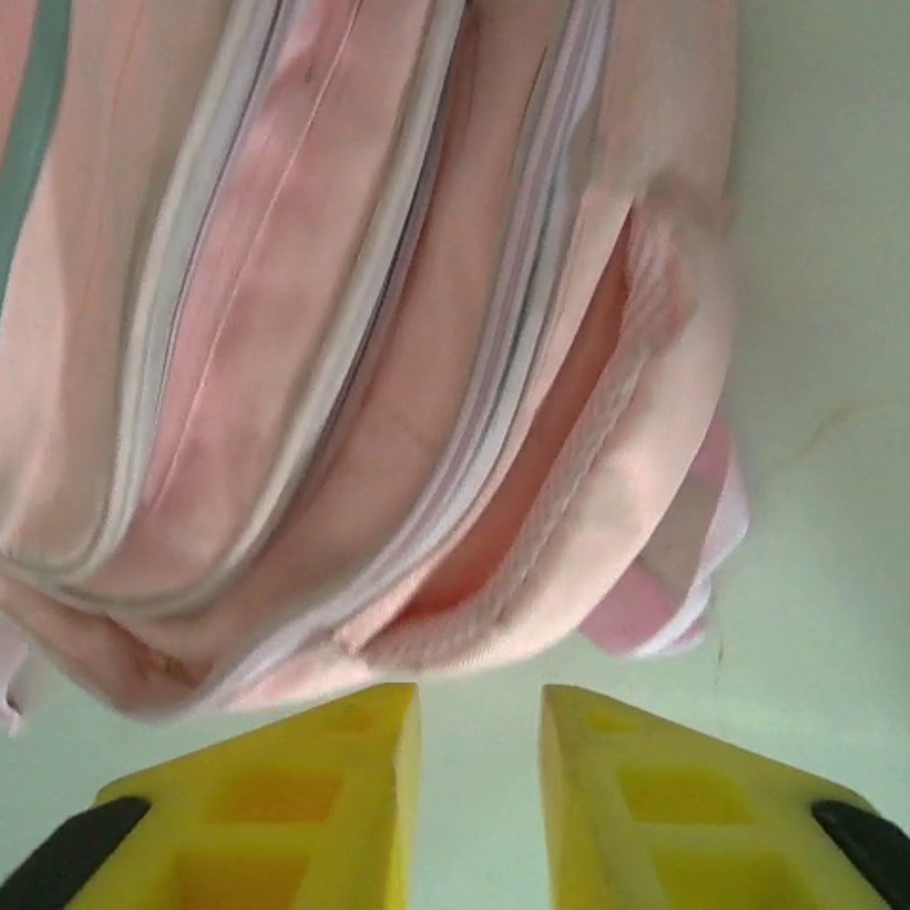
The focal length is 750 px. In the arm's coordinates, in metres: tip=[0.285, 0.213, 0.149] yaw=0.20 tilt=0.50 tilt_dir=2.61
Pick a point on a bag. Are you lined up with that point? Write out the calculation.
Bag: at (298, 340)
Going straight down, the gripper lands at: (614, 560)
Gap right in the image ≈ -0.072 m
Gap up in the image ≈ 0.048 m
Image right, in the arm's axes = (cos(yaw), sin(yaw)) = (cos(0.20), sin(0.20)) = (0.980, 0.199)
Image up, in the arm's axes = (-sin(yaw), cos(yaw)) = (-0.199, 0.980)
Move = gap right × image right + gap up × image up = -0.072 × (0.980, 0.199) + 0.048 × (-0.199, 0.980) = (-0.080, 0.033) m
Target = tip + move = (0.285, 0.213) + (-0.080, 0.033) = (0.205, 0.246) m
Distance to move = √((-0.080)² + 0.033²) = 0.087 m
Lined up (within 0.02 m)? 0.087 ≥ 0.02, so no
